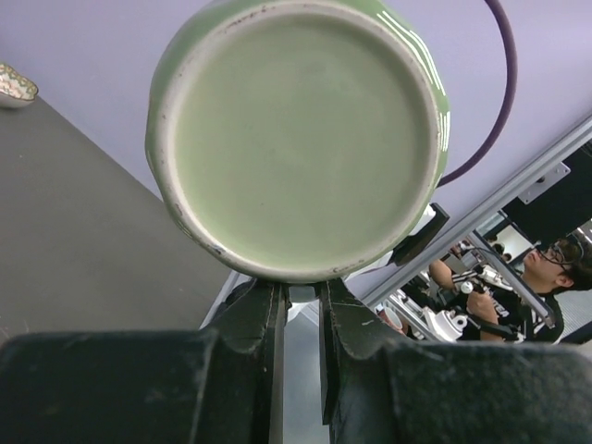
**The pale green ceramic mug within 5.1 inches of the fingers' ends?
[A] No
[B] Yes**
B

